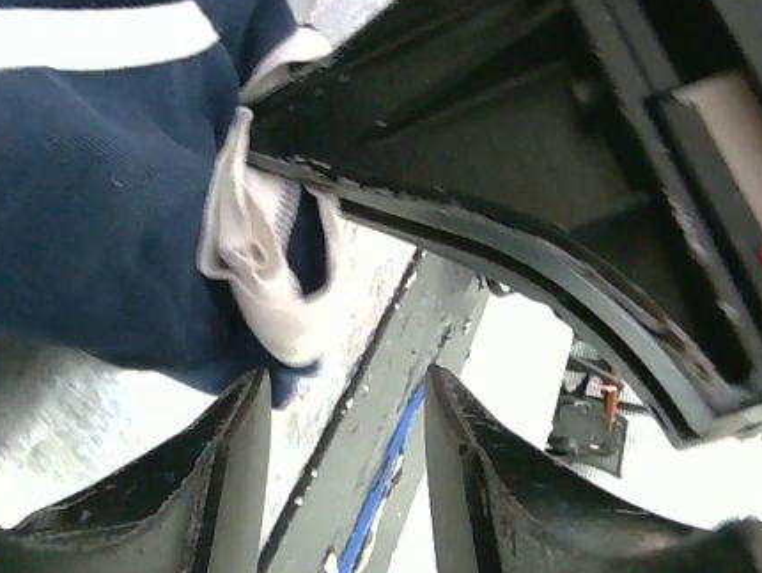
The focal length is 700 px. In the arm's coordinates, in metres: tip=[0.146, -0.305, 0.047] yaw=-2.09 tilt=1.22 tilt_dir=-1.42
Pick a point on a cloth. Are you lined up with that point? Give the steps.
Cloth: pixel (27, 52)
Going straight down, the gripper lands at: (305, 375)
Offset right in the picture ~ -0.050 m
Offset up in the picture ~ 0.066 m
Picture right, in the arm's axes = (cos(yaw), sin(yaw)) = (cos(-2.09), sin(-2.09)) = (-0.496, -0.868)
Picture up, in the arm's axes = (-sin(yaw), cos(yaw)) = (0.868, -0.496)
Move = offset right * picture right + offset up * picture up = -0.050 * (-0.496, -0.868) + 0.066 * (0.868, -0.496) = (0.082, 0.011) m
Goal = tip + move = (0.146, -0.305) + (0.082, 0.011) = (0.228, -0.294) m
Length of the move = sqrt(0.082**2 + 0.011**2) = 0.083 m
Lined up (within 0.02 m)? 0.083 >= 0.02, so no
